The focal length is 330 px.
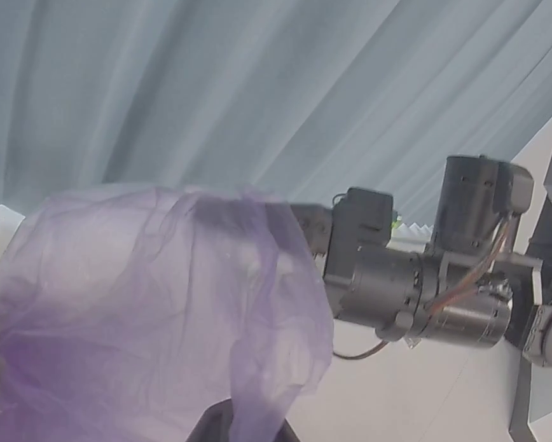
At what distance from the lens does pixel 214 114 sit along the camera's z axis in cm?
50.5

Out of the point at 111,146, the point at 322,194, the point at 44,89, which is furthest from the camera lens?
the point at 322,194

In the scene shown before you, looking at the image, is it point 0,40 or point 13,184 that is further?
point 13,184

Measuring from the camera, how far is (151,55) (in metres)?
0.44

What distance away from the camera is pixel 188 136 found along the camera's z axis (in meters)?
0.51

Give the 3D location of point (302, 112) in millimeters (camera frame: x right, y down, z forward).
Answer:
(53, -208, 621)

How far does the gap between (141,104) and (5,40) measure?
0.23 meters

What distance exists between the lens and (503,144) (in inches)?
61.32

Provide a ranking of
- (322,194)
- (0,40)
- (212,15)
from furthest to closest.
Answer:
(322,194) > (212,15) > (0,40)

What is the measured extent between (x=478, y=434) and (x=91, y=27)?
4.925 feet

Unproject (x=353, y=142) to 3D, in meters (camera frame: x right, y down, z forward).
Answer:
(0.218, -0.220, 0.915)

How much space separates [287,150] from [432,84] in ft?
1.46

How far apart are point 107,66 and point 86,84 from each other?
0.04 m

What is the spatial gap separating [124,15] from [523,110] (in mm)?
1714

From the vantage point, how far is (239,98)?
61.7 cm

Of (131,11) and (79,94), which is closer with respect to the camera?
(131,11)

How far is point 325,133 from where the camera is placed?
790 millimetres

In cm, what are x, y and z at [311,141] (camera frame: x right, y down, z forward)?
(8.8, -19.4, 80.4)

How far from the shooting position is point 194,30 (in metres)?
0.42

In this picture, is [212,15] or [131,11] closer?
[131,11]

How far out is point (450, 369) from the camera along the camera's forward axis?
1126 millimetres

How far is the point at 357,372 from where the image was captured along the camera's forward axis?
2.659ft

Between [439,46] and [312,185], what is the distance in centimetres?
50.9
